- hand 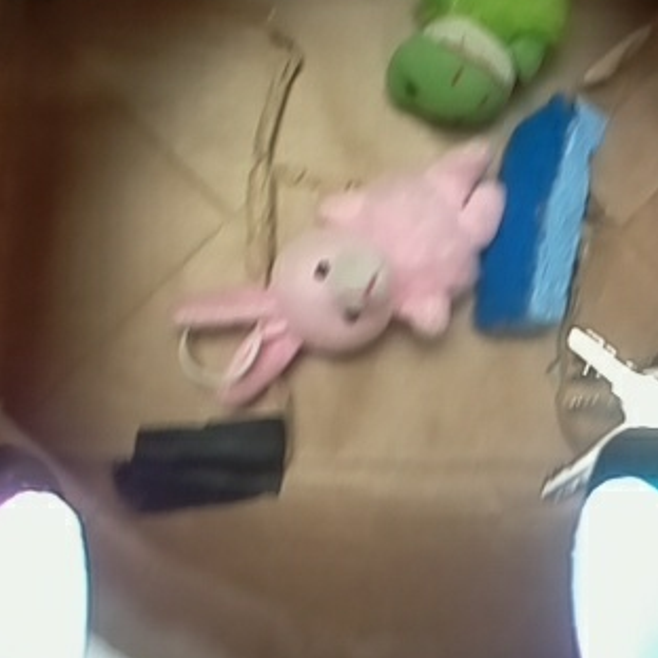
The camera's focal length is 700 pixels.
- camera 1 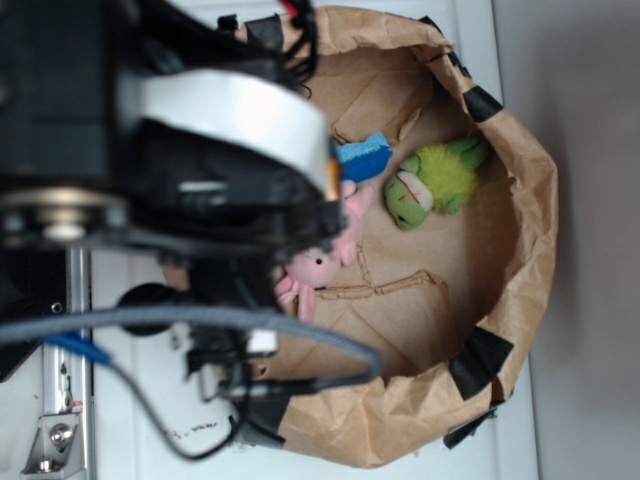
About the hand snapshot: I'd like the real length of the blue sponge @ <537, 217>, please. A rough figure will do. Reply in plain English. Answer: Somewhere around 8 cm.
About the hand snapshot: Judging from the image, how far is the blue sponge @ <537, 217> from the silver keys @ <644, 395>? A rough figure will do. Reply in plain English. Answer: ~7 cm
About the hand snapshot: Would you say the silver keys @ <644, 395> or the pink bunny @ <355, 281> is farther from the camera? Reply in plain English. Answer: The silver keys is the farther one.
